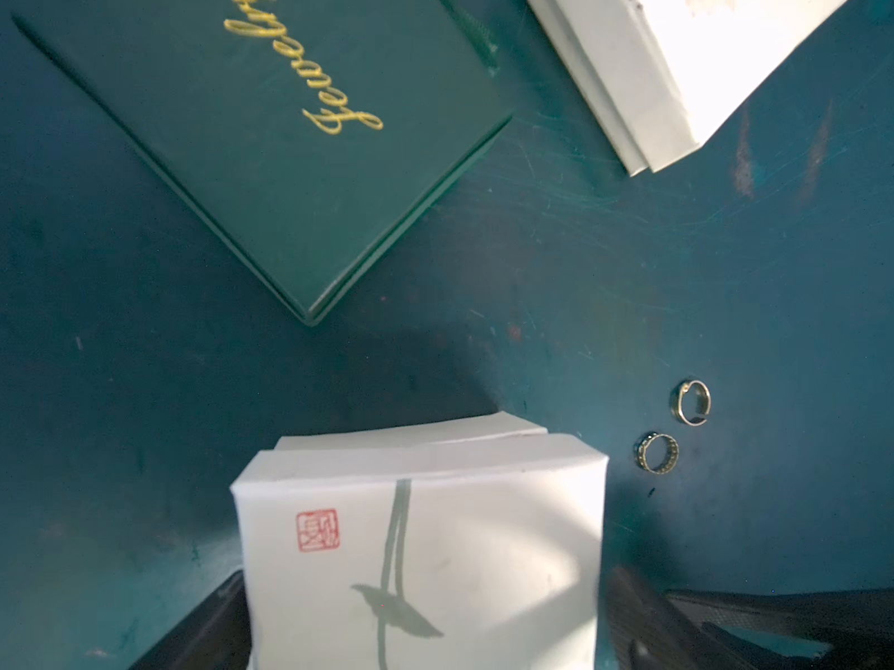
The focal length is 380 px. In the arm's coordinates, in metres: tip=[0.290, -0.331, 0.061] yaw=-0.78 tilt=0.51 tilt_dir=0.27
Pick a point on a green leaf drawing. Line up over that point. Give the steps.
Green leaf drawing: at (391, 608)
Spot straight below the gripper: (433, 565)
Offset right in the image ≈ -0.013 m
Offset up in the image ≈ 0.000 m
Image right, in the arm's axes = (cos(yaw), sin(yaw)) = (cos(-0.78), sin(-0.78)) = (0.711, -0.703)
Image up, in the arm's axes = (-sin(yaw), cos(yaw)) = (0.703, 0.711)
Move = offset right × image right + offset up × image up = -0.013 × (0.711, -0.703) + 0.000 × (0.703, 0.711) = (-0.009, 0.009) m
Goal = tip + move = (0.290, -0.331) + (-0.009, 0.009) = (0.281, -0.322) m
Distance to move = √((-0.009)² + 0.009²) = 0.013 m
Lined up before the move (within 0.02 m)? 0.013 < 0.02, so yes
